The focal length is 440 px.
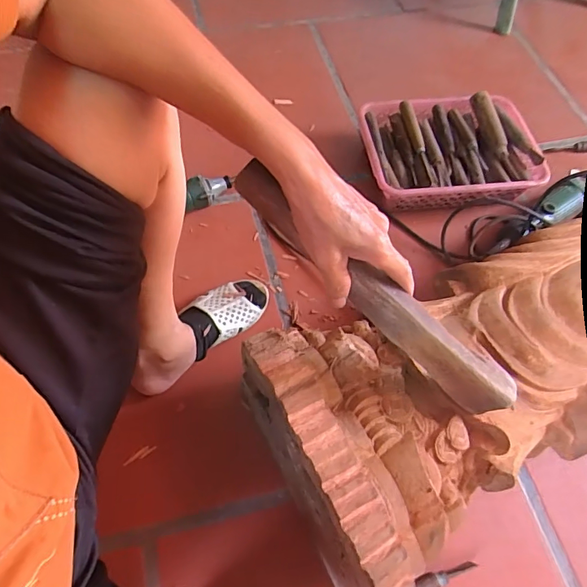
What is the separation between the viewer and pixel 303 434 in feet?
1.388

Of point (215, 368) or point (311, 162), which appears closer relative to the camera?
point (311, 162)

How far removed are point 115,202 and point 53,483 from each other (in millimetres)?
209

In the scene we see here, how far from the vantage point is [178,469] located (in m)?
0.614

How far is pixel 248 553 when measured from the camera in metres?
0.561

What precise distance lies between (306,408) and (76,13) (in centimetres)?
36.2

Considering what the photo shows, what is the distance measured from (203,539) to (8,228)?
1.479 feet

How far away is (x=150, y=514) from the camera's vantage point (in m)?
0.589

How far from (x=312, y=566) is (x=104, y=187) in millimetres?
497

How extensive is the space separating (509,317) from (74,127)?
498 millimetres

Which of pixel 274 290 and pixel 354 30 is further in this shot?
pixel 354 30

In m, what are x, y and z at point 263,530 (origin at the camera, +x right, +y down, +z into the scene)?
(-0.038, 0.305, 0.572)

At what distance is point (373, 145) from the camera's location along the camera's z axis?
81.0cm

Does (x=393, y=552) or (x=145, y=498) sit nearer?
(x=393, y=552)

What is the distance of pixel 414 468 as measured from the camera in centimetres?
42.7

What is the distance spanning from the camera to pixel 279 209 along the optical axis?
0.375 metres

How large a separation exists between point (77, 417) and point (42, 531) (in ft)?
0.435

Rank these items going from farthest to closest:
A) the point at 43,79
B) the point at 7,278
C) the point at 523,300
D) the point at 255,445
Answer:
the point at 255,445 > the point at 523,300 > the point at 7,278 > the point at 43,79

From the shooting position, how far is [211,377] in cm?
66.6

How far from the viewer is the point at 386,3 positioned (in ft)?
3.802

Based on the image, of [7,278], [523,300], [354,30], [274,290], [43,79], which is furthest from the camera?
[354,30]

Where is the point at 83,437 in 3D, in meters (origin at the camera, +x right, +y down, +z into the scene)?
(-0.195, 0.134, 0.413)

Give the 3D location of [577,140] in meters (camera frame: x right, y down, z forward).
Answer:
(0.595, -0.322, 0.933)
